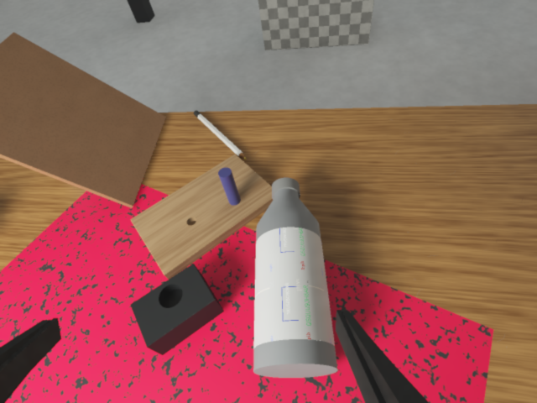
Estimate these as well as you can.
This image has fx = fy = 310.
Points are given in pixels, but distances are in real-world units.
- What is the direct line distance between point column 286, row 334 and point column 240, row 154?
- Approximately 0.25 m.
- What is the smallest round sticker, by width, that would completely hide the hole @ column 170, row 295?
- Approximately 0.02 m.
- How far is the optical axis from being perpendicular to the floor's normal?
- Approximately 52°.
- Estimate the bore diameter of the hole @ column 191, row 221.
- Approximately 0.01 m.
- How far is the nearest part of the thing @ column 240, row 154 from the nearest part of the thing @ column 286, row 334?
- Approximately 0.09 m.
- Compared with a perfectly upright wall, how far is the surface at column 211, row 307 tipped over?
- Approximately 1°.
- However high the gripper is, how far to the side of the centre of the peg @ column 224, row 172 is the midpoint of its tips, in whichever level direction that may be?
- Approximately 0.19 m.
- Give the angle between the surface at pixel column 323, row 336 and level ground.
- Approximately 48°.
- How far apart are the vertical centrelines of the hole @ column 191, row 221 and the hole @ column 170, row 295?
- Approximately 0.09 m.
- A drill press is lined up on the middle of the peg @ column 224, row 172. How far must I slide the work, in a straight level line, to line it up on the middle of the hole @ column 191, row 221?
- Approximately 0.05 m.
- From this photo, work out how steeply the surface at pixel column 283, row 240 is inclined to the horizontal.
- Approximately 5°.
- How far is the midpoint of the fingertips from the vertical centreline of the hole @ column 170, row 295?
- Approximately 0.10 m.
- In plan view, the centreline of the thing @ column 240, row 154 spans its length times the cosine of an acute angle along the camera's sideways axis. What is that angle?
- Approximately 53°.
